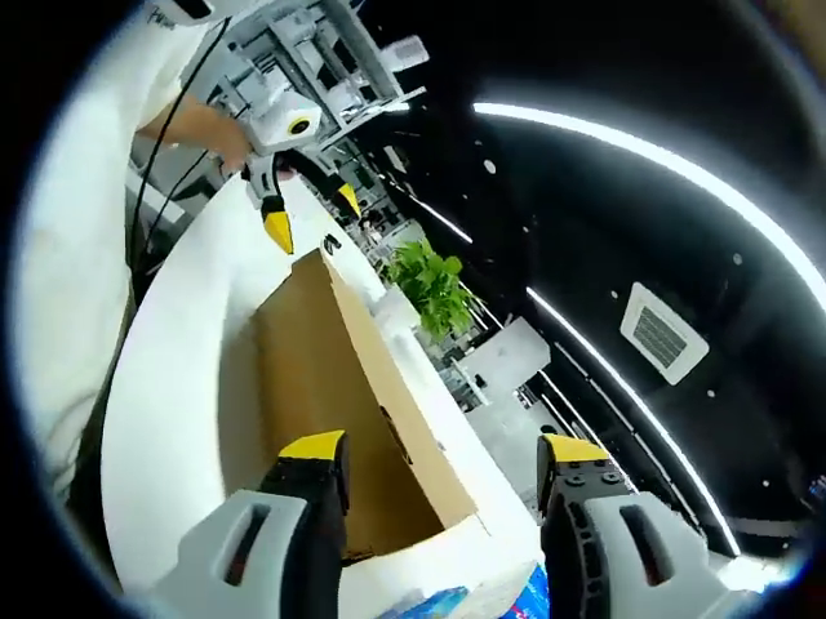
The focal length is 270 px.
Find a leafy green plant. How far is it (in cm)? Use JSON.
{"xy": [426, 276], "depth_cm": 82.0}
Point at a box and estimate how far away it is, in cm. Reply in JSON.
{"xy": [328, 373], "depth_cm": 18.6}
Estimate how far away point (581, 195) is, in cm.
217.1
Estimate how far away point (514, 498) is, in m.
0.81
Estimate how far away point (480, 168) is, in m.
3.38
